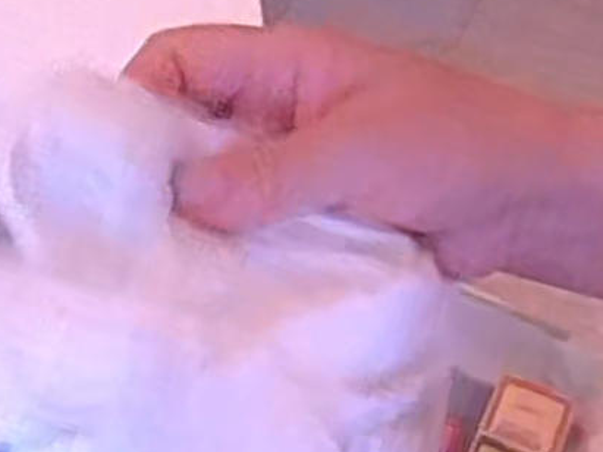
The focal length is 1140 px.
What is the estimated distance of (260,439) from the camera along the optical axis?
27.3 centimetres

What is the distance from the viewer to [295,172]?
12.00 inches

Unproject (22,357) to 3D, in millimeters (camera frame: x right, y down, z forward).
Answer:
(-63, 30, 256)

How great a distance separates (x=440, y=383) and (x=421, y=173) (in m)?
0.06

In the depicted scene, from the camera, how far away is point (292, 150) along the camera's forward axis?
0.30 m

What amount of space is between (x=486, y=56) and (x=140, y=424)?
1530 mm

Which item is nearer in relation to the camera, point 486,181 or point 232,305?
point 232,305

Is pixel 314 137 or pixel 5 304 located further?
pixel 314 137

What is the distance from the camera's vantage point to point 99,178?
27.7cm

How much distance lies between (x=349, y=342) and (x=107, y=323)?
0.06 m

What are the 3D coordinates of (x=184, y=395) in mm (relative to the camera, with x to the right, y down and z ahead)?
(-28, 40, 268)

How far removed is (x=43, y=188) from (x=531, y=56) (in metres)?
1.53

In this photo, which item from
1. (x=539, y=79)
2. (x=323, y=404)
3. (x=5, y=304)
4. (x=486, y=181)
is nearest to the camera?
(x=5, y=304)

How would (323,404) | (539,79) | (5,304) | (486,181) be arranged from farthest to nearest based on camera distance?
(539,79) → (486,181) → (323,404) → (5,304)

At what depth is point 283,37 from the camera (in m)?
0.32

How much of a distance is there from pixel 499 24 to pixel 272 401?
4.956ft

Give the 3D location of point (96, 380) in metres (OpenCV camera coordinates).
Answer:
(-0.047, 0.035, 0.260)

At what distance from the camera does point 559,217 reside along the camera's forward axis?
32.1cm

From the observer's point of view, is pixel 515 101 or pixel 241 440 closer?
pixel 241 440

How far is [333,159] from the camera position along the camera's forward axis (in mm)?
307

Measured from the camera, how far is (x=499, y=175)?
0.32 m

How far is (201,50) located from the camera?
1.034 feet

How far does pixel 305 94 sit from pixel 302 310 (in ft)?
0.21
